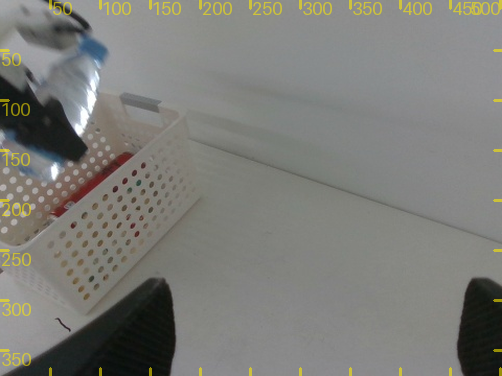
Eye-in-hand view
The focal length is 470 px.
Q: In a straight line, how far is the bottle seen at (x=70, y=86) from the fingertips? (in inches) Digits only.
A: 17
